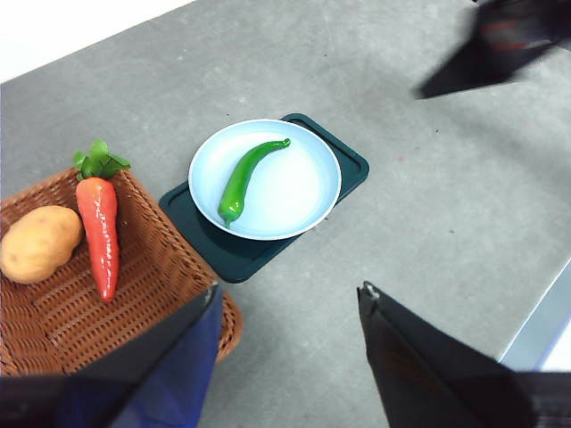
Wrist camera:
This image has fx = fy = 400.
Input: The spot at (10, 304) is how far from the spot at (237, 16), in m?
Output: 0.62 meters
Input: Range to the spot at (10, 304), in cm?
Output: 41 centimeters
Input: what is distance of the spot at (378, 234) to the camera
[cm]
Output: 53 centimeters
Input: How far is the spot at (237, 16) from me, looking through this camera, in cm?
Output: 78 centimeters
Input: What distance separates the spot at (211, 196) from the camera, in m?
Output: 0.54 meters
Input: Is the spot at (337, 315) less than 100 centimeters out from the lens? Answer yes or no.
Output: Yes
